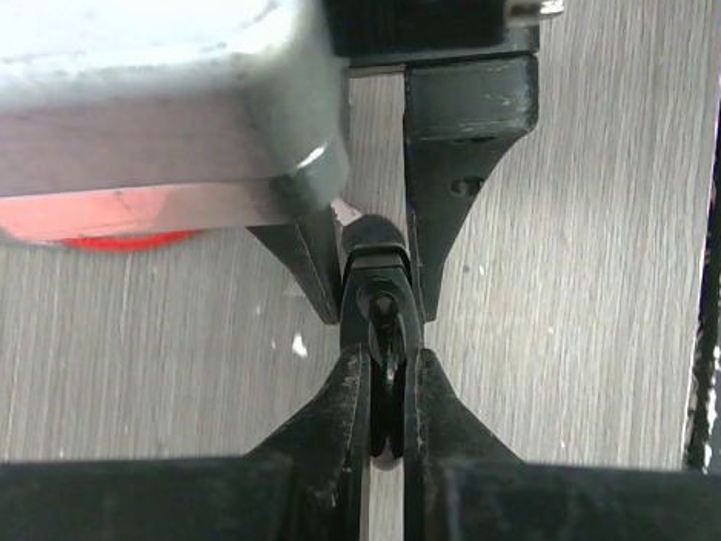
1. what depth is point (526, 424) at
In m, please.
0.285 m
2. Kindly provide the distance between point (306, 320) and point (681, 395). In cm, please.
18.5 cm
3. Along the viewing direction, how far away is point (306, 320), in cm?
29.8 cm
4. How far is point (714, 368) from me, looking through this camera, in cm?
27.9 cm
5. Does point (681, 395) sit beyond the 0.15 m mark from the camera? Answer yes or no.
yes
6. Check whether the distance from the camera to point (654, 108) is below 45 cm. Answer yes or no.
yes
